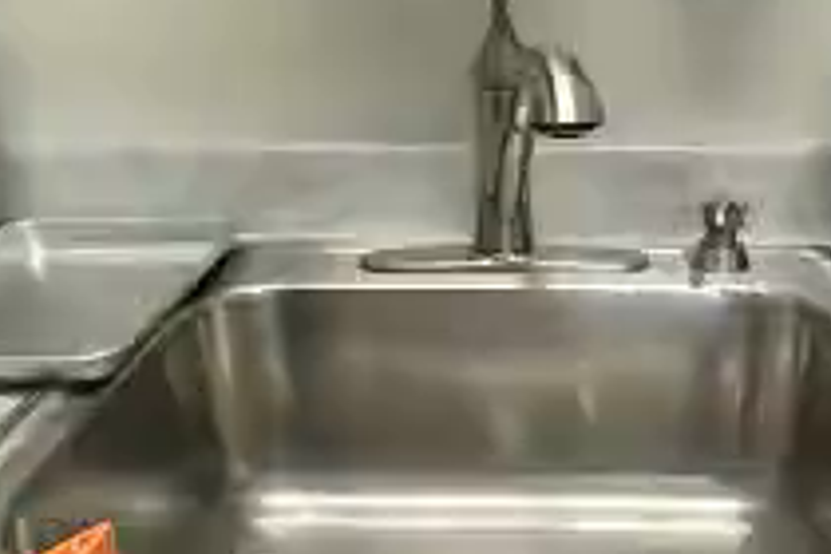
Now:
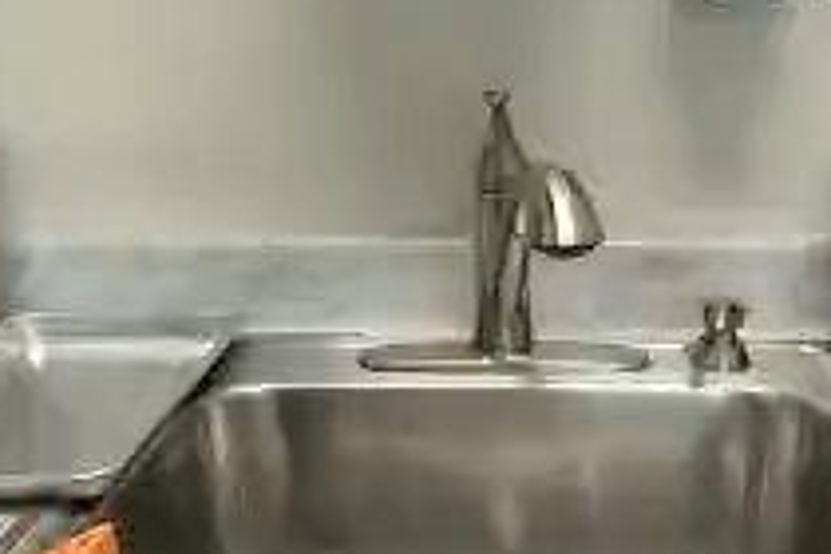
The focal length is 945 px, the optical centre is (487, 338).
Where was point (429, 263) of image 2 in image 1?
[429, 166]
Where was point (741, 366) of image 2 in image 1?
[742, 267]
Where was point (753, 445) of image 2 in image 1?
[752, 343]
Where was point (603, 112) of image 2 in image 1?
[604, 13]
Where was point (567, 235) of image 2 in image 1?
[568, 112]
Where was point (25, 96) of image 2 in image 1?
out of view
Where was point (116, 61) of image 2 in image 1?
out of view
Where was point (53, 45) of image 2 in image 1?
out of view
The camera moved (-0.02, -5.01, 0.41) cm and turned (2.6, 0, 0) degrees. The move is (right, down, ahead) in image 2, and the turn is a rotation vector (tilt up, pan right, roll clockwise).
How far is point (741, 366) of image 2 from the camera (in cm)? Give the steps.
Match in image 1: (742, 267)
Lens distortion: small
Corrected for the turn = (742, 267) rotated by (-2.6, 0, 0) degrees = (741, 310)
Parallax in y = 310 − 366 = -56 px
Pixels from centre = 310 − 338 = -28 px
Depth = (focal length × move down − pixels from centre × move ahead) ÷ parallax = (945 × (-5.01) − (-28) × 0.41) ÷ (-56) = (-4734.45 − (-11.48)) ÷ (-56) = -4722.97 ÷ (-56) = 84.3 cm
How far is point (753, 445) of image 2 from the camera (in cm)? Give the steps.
Match in image 1: (752, 343)
Lens distortion: small
Corrected for the turn = (752, 343) rotated by (-2.6, 0, 0) degrees = (752, 386)
Parallax in y = 386 − 445 = -59 px
Pixels from centre = 386 − 338 = 48 px
Depth = (focal length × move down − pixels from centre × move ahead) ÷ parallax = (945 × (-5.01) − 48 × 0.41) ÷ (-59) = (-4734.45 − 19.68) ÷ (-59) = -4754.13 ÷ (-59) = 80.6 cm
